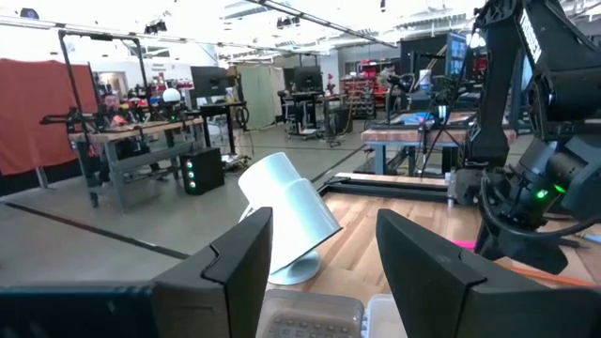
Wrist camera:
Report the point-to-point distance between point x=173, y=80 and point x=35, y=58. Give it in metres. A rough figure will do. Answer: 1.8 metres.
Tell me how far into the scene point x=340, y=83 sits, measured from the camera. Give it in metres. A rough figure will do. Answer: 6.1 metres.
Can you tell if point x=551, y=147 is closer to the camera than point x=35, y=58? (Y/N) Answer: Y.
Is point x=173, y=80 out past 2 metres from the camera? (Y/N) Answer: Y.
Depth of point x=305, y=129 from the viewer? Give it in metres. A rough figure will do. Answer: 6.2 metres.
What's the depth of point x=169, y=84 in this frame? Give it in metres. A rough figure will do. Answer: 4.9 metres.
